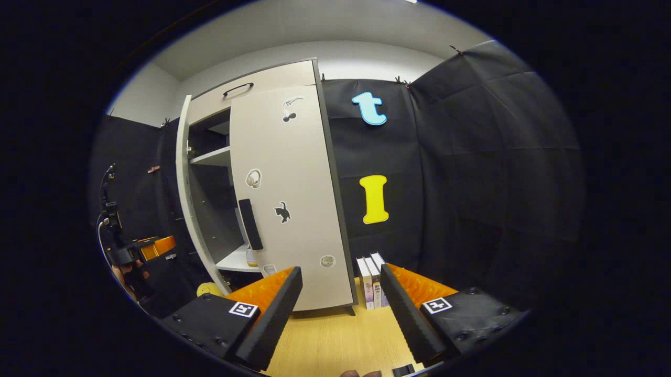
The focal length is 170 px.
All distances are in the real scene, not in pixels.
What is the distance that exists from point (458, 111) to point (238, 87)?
99.0cm

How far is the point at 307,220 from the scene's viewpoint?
42.6 cm

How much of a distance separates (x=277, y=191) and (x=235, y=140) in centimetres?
21.1

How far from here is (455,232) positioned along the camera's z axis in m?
0.773

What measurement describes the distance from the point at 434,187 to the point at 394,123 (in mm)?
536

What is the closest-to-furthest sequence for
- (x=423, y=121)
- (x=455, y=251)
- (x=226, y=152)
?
1. (x=226, y=152)
2. (x=455, y=251)
3. (x=423, y=121)

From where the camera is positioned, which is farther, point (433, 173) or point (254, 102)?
point (433, 173)

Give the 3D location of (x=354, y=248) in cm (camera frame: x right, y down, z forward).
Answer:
(11.5, 41.4, 102.5)

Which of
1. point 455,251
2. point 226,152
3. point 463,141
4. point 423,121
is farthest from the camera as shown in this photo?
point 423,121

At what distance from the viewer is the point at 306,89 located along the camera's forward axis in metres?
0.401

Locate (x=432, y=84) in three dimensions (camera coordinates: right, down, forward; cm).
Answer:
(59.0, -75.8, 70.5)

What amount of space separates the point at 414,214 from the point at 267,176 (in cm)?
97.8

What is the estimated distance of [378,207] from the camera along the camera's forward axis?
3.329 feet

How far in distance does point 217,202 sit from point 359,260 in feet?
2.238

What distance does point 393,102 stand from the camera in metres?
0.965

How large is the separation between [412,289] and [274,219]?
1.285 ft

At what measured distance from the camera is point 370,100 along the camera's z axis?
0.931m

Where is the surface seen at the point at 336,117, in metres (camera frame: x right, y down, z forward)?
(-0.003, -0.514, 0.924)

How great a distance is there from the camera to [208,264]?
415mm

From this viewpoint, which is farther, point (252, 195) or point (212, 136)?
point (212, 136)

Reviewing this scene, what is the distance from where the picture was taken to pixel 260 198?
406mm

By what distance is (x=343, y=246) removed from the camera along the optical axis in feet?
1.465

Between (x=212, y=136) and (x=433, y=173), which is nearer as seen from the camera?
(x=212, y=136)
